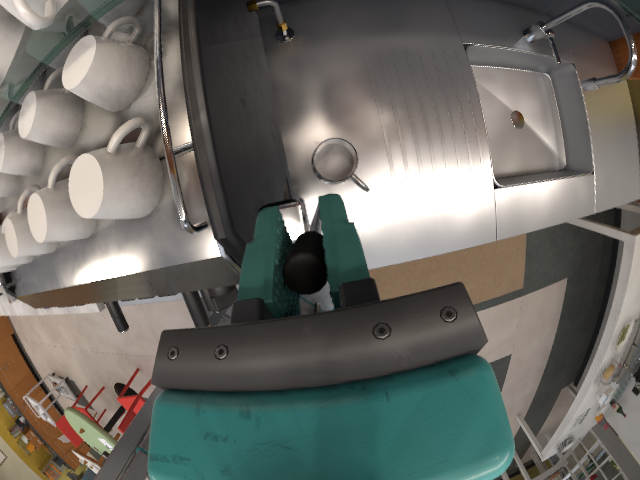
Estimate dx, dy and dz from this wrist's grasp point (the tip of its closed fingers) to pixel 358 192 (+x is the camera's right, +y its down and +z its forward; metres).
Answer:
(0.081, -0.087, 0.366)

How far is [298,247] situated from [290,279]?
14 millimetres

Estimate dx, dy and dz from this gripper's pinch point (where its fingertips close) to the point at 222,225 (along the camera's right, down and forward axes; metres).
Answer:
(-0.057, -0.004, 0.030)

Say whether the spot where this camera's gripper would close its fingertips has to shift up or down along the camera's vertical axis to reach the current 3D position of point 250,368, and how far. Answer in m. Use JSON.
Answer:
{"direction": "down", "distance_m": 0.038}

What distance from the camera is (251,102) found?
0.259m

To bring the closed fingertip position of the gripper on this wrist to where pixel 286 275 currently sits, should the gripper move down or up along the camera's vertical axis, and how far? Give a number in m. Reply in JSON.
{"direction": "down", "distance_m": 0.019}

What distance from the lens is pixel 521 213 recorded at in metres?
0.491

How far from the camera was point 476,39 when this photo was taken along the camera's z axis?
1.294 ft

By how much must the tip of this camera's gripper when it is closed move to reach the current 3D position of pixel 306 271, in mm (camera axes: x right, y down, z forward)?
(1, 17, -34)

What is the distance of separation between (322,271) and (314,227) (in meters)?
0.069

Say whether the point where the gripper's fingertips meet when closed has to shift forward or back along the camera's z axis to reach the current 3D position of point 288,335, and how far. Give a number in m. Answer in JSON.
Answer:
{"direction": "back", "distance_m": 0.067}

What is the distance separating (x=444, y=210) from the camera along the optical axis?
0.499m

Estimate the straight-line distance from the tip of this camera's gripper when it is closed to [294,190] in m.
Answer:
0.382

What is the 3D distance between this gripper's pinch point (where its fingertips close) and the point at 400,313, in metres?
0.078

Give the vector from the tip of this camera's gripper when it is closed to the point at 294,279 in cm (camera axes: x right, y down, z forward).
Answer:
(-0.3, 2.0, -3.3)

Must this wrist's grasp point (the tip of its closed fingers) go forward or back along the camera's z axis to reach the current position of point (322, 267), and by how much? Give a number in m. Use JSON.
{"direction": "back", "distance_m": 0.035}

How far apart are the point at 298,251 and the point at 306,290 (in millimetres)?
15

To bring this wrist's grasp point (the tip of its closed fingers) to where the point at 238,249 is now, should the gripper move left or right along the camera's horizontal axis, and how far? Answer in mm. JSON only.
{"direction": "left", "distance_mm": 51}

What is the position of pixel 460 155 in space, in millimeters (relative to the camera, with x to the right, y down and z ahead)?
(292, -175, 469)

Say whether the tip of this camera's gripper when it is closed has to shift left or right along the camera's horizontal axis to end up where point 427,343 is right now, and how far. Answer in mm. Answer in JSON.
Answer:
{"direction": "right", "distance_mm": 32}
